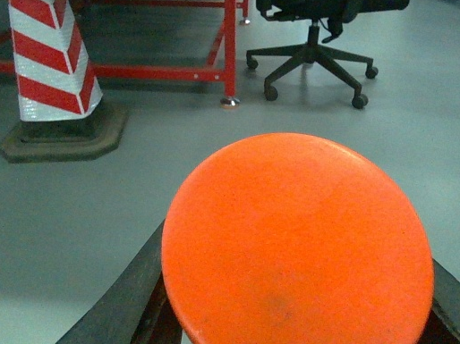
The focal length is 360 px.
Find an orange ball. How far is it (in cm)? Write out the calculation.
Position in the image: (297, 247)
Endpoints: (162, 238), (427, 238)
Size in the image = 427 - 162 = 265 px
Actual size ~ 4.8 cm
Depth = focal length * actual size / size in the image = 360 * 4.8 / 265 = 6.5 cm
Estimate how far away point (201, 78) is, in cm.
140.1
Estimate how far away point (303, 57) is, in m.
1.590
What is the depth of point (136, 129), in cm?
129.6
